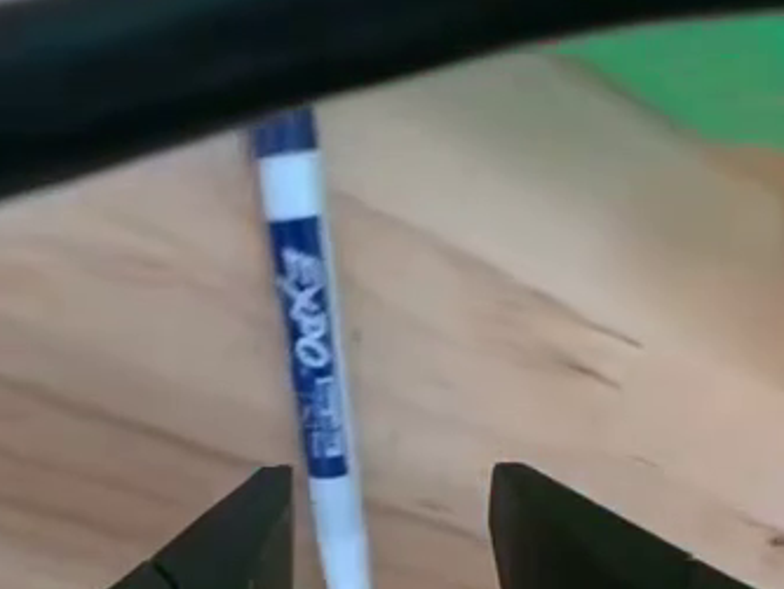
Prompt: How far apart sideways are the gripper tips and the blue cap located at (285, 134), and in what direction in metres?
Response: left by 0.018 m

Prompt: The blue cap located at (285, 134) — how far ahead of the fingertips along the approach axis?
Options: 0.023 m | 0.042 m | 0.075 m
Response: 0.042 m

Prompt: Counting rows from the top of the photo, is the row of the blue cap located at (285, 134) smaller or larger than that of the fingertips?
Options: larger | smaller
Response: smaller

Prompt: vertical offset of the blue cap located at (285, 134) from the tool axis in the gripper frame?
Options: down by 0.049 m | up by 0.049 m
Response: up by 0.049 m

